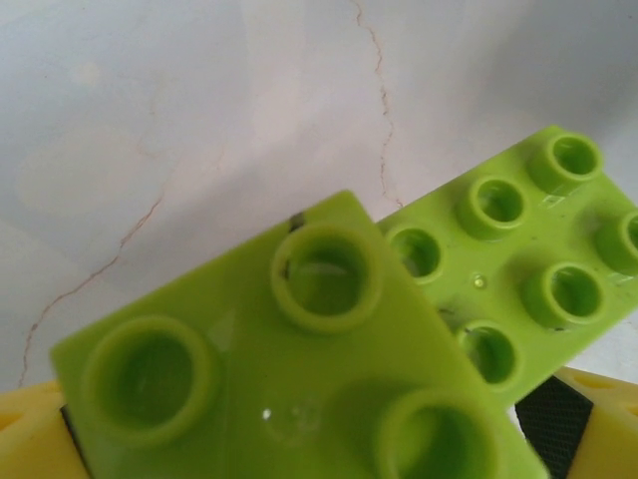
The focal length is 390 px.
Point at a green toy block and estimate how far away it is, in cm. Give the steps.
Pixel: (521, 248)
Edge pixels: (475, 167), (589, 341)
Size in the image = √((589 − 475)² + (341 − 167)²) = 208 px
Actual size ≈ 3.8 cm
Distance from the camera = focal length × actual size / size in the image = 390 × 3.8 / 208 = 7.1 cm
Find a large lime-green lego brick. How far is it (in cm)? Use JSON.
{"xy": [297, 358], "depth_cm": 5.6}
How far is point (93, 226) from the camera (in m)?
0.164
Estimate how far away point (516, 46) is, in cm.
22.5
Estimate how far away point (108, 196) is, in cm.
17.0
